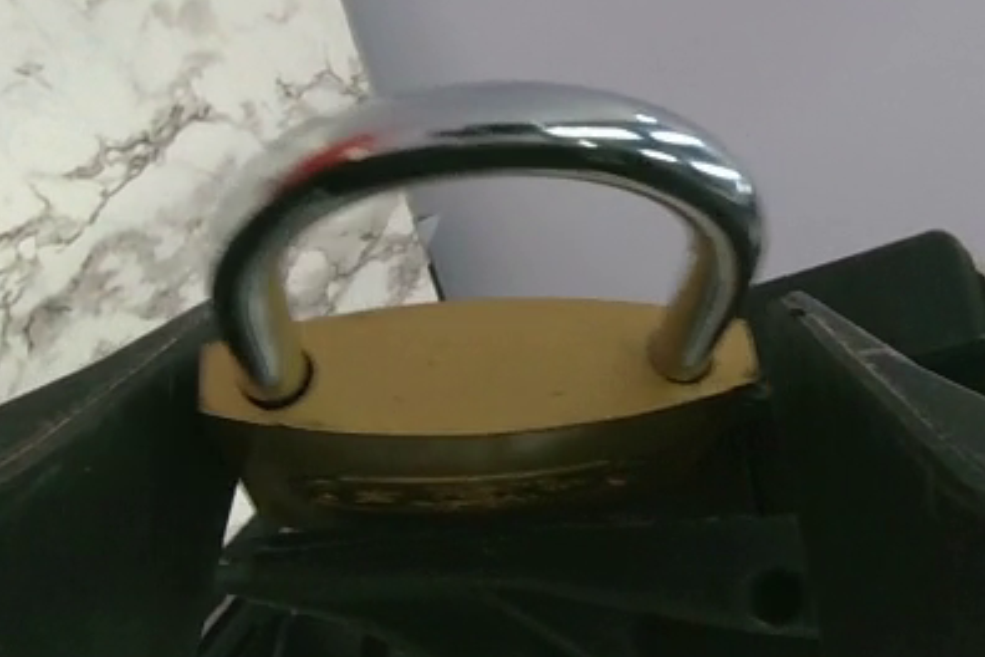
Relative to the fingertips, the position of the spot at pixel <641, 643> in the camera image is lower.
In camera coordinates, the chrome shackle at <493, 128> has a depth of 8 cm.
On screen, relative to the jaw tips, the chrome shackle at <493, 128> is higher.
